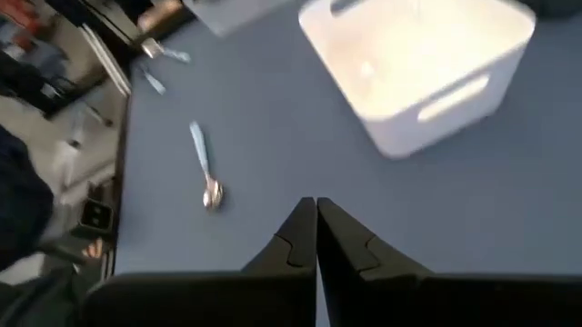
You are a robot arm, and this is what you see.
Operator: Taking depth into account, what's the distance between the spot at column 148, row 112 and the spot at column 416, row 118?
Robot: The real-world distance between the spot at column 148, row 112 and the spot at column 416, row 118 is approximately 0.480 m.
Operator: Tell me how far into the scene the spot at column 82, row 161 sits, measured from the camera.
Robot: The distance from the camera to the spot at column 82, row 161 is 2.317 m.
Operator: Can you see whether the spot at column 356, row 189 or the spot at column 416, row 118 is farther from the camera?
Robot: Of the spot at column 356, row 189 and the spot at column 416, row 118, the one with the larger depth is the spot at column 356, row 189.
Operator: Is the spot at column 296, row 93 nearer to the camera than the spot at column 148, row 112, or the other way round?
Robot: Measured from the camera, the closer of the spot at column 148, row 112 and the spot at column 296, row 93 is the spot at column 296, row 93.
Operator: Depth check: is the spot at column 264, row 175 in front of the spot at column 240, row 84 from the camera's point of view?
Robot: Yes.
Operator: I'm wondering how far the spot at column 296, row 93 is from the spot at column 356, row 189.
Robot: Measured point to point, the spot at column 356, row 189 and the spot at column 296, row 93 are 0.163 m apart.
